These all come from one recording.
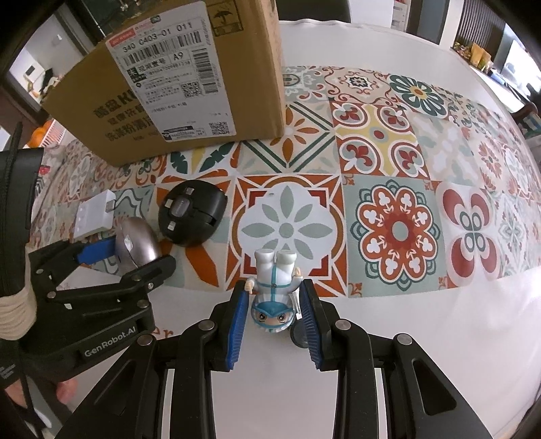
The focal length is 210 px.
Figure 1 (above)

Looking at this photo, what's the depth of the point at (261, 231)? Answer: 0.159 m
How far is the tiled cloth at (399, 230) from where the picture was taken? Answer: 0.144 m
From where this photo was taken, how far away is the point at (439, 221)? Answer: 0.140 m
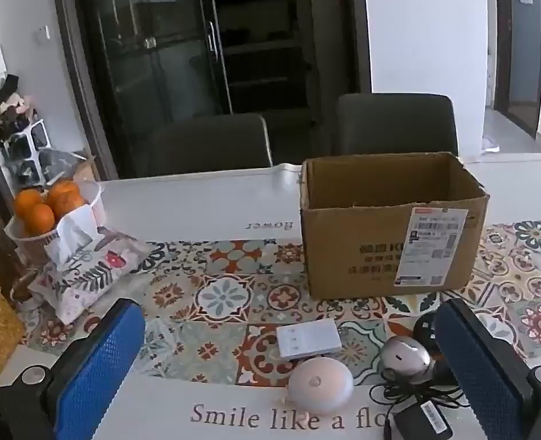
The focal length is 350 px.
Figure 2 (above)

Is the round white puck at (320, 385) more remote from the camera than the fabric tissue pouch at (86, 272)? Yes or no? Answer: no
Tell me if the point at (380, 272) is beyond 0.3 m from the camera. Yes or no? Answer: yes
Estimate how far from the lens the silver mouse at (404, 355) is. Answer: 0.356 m
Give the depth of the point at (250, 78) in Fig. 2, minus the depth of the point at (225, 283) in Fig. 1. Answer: 3.016 m
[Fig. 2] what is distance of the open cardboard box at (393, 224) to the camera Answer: 0.397 m
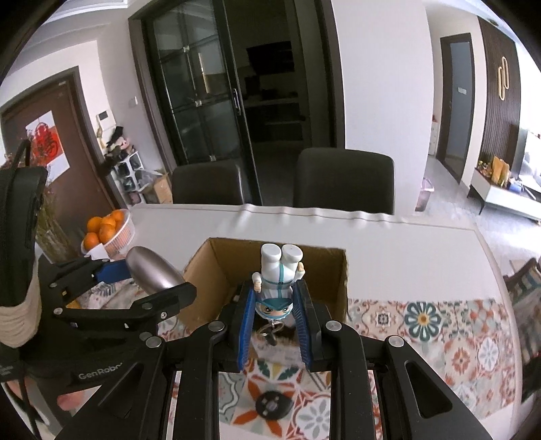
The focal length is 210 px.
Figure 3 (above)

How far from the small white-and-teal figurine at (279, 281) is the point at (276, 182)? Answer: 2.234 m
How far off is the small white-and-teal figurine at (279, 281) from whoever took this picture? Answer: 0.115 m
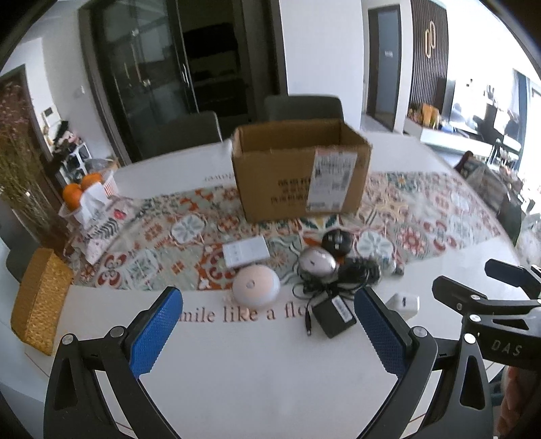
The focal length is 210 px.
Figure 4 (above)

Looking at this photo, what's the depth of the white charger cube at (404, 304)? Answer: 0.226 m
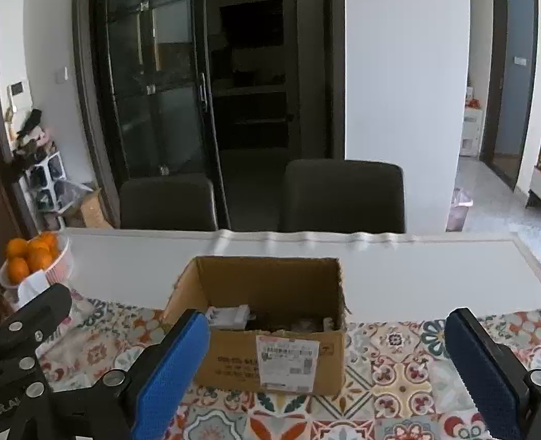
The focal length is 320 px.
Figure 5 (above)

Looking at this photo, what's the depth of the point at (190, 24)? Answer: 1.433 m
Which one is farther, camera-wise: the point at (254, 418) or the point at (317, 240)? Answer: the point at (317, 240)
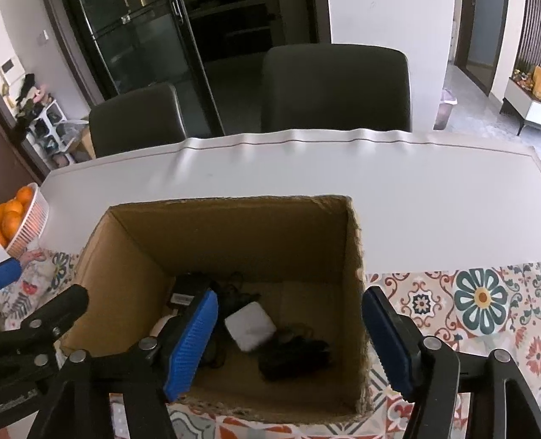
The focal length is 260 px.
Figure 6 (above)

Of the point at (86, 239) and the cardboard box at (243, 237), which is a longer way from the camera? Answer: the point at (86, 239)
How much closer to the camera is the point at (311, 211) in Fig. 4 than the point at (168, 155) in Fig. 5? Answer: 1.474 m
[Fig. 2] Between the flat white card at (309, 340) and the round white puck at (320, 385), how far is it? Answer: 0.077 m
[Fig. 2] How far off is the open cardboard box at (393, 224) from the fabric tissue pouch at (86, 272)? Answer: 0.476 m
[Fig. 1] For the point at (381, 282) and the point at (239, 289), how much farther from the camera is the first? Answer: 0.030 m
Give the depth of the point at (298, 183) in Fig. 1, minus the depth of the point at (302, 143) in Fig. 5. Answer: -1.592 m
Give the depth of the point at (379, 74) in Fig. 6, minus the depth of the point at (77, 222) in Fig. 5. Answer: -1.343 m
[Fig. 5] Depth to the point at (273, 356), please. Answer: 0.367 m
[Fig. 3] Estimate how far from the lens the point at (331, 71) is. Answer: 0.961 m
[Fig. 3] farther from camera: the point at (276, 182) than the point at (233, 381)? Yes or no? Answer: yes
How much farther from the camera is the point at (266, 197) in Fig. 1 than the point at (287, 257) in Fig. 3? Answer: 0.052 m
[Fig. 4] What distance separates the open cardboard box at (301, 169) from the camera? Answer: 0.323 m
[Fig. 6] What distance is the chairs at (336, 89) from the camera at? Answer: 0.558 m
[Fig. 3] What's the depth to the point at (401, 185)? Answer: 1.280 m
